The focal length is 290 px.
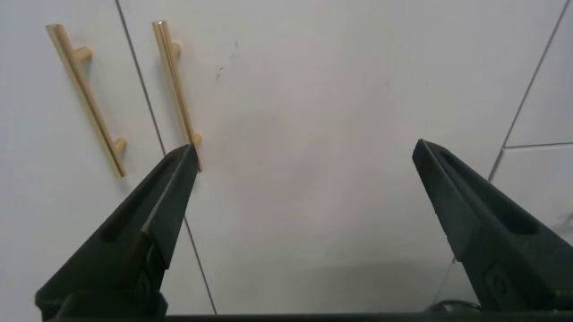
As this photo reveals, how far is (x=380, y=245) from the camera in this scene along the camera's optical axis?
41.6 centimetres

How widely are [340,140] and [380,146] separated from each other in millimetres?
46

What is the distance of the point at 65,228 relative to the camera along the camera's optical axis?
1.130ft

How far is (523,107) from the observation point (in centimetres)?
30.1

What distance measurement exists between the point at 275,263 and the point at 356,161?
199 mm

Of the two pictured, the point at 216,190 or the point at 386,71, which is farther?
the point at 216,190

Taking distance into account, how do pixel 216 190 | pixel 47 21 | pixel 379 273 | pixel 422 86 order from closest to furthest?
pixel 47 21
pixel 422 86
pixel 216 190
pixel 379 273

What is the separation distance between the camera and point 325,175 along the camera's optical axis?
331mm

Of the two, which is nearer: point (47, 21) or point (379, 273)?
point (47, 21)

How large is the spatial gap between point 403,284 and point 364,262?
0.107 meters

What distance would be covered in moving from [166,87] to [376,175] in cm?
23.9

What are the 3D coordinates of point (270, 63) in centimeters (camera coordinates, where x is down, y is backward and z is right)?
(-8.9, -25.1, -1.2)

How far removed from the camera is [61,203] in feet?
1.054

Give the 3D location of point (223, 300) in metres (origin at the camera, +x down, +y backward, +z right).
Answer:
(0.217, -0.469, -0.098)

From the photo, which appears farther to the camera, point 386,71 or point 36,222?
point 36,222

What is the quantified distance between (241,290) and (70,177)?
28.6 centimetres

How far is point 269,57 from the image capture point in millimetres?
249

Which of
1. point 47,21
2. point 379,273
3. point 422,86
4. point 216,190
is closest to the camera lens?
point 47,21

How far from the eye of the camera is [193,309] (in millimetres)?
476

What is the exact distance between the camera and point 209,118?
0.277 metres

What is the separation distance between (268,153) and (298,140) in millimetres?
35

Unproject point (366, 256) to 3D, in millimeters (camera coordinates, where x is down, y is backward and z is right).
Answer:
(134, -429, 122)

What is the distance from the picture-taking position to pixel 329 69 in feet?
0.849
